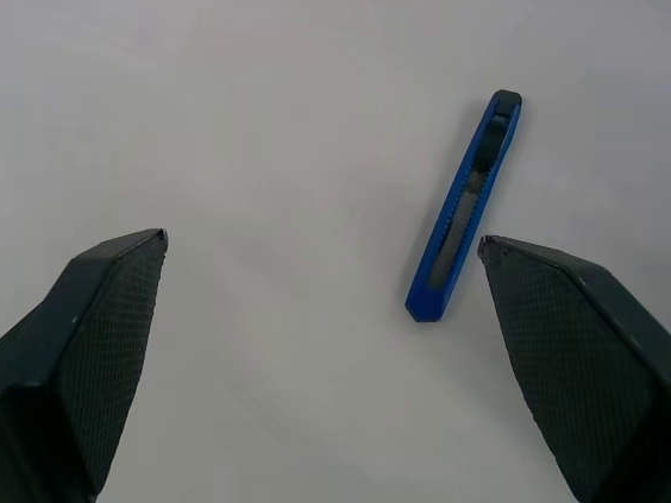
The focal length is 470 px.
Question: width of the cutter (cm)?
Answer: 1.6 centimeters

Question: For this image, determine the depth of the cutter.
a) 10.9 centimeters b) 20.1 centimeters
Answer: b

